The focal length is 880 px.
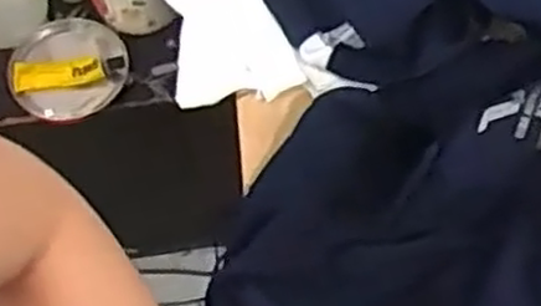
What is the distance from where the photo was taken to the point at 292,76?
2.061 ft

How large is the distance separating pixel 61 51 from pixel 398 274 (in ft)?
2.442

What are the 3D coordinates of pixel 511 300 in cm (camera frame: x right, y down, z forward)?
(11.5, 7.0, 42.0)

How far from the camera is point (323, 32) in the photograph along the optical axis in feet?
1.976

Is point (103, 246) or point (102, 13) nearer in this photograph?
point (103, 246)

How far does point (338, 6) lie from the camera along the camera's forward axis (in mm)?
586

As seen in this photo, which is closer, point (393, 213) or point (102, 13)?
point (393, 213)

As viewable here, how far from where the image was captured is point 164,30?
1094 mm

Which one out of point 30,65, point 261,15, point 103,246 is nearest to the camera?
point 103,246

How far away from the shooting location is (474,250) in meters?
0.476

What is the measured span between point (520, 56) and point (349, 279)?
7.99 inches

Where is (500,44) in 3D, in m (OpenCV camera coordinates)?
(0.151, -0.071, 0.579)

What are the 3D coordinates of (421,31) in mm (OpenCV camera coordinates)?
(99, -79, 576)

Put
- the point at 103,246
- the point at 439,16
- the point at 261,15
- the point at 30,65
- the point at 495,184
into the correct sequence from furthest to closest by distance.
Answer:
the point at 30,65 → the point at 261,15 → the point at 439,16 → the point at 495,184 → the point at 103,246

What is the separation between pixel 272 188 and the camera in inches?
22.95

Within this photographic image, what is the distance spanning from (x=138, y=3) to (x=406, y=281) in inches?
26.08

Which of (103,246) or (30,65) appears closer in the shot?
(103,246)

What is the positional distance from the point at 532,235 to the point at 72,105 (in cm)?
72.6

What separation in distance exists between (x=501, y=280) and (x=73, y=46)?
0.799 m

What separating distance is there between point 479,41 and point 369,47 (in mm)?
72

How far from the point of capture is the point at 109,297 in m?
0.435

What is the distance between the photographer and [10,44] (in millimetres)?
1083

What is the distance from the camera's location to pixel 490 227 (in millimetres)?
476
